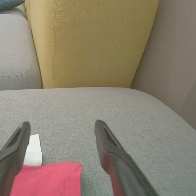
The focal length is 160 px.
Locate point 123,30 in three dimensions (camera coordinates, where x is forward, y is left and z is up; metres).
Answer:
(0.463, -0.062, 0.176)

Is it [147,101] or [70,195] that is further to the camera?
[147,101]

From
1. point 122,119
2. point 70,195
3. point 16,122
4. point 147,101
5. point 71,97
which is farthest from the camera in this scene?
point 147,101

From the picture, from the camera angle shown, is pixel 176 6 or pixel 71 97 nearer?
pixel 71 97

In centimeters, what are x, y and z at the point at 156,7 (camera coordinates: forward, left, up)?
(47.5, -14.7, 23.4)

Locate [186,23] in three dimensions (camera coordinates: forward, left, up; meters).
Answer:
(0.444, -0.204, 0.176)

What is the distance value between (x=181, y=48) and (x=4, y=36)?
2.304ft

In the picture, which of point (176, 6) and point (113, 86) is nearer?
point (176, 6)

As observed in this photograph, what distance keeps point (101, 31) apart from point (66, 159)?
0.348 m

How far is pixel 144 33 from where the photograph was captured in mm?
500

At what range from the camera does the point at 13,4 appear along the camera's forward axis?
133.3cm

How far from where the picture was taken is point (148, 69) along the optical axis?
55.4 centimetres

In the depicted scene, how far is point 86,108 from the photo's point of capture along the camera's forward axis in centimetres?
32.7

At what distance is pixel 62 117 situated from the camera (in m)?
0.283

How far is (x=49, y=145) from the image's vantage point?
22.1 cm

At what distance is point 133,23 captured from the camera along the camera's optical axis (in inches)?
18.31

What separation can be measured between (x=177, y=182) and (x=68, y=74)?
1.199ft

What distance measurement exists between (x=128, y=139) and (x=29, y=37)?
2.622ft

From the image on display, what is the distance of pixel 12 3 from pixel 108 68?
52.80 inches

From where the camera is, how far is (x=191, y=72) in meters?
0.438

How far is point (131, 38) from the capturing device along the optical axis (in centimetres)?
48.8

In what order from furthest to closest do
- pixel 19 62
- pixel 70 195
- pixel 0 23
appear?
pixel 0 23 → pixel 19 62 → pixel 70 195

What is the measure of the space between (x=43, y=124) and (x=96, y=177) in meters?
0.120
